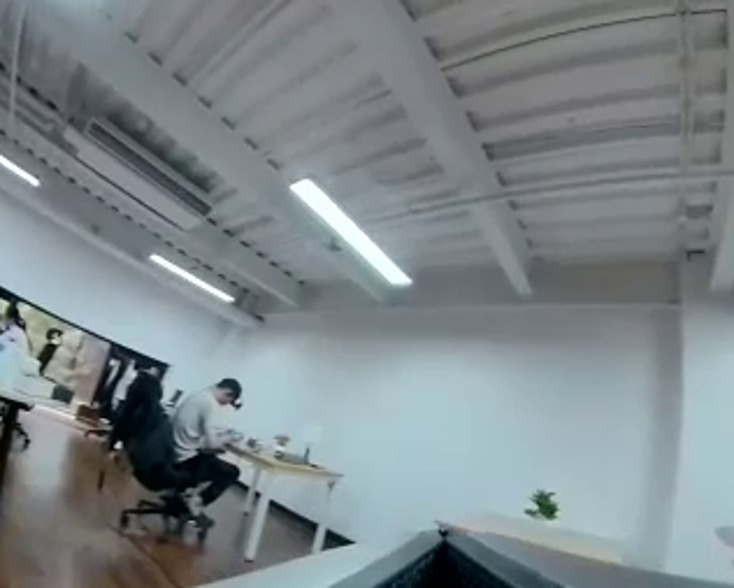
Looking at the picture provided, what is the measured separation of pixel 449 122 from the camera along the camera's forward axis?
5.819 ft

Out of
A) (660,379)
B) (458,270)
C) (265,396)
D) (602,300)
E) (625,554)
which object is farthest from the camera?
(265,396)

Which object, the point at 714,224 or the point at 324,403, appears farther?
the point at 324,403

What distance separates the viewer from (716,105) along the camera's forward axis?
116.1cm

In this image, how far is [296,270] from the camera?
4.678 metres

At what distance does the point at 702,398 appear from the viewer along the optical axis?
153.0cm

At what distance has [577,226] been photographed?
230.6cm

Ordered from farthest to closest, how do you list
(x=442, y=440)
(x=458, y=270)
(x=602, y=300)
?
(x=458, y=270), (x=442, y=440), (x=602, y=300)

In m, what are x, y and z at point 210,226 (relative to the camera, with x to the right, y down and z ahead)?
(-1.845, -0.811, 4.175)

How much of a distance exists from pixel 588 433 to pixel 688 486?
789mm

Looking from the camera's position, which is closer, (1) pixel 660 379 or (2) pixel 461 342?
(1) pixel 660 379

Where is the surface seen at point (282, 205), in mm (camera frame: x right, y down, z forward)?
(-703, -730, 2972)

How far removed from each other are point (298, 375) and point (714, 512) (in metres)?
4.239

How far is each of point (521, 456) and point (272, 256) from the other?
362.0cm

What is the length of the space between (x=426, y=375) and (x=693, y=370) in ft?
7.244

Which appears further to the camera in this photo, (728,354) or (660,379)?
(660,379)

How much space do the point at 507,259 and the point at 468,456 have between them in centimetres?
160.7

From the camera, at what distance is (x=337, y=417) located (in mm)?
3604

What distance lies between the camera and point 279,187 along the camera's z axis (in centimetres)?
294.9

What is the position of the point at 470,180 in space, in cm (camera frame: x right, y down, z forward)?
(58.1, -68.1, 199.4)

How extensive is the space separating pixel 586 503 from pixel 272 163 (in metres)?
3.494

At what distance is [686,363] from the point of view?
169.2cm

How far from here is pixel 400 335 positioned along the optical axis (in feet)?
11.779
